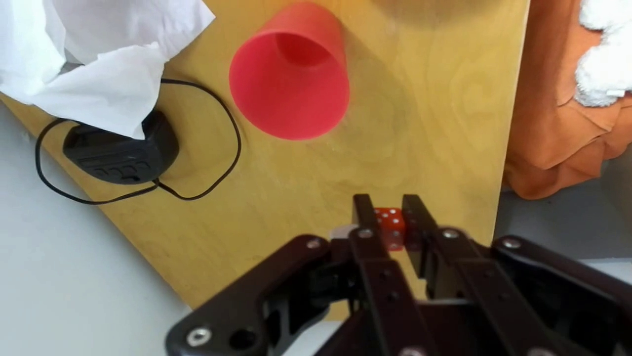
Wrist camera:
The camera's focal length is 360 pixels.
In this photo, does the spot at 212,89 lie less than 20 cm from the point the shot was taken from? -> No
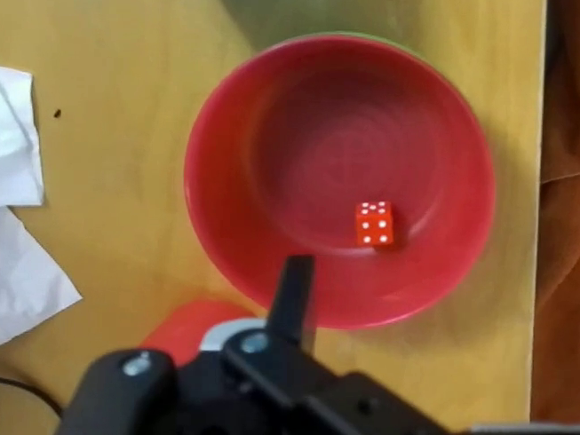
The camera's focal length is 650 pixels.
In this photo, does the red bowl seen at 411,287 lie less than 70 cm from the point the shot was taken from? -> Yes
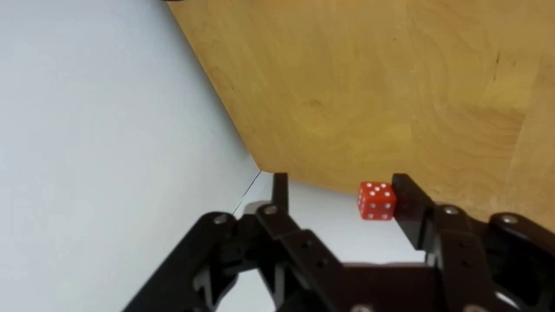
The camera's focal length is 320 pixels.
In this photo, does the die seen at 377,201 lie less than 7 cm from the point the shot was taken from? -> No
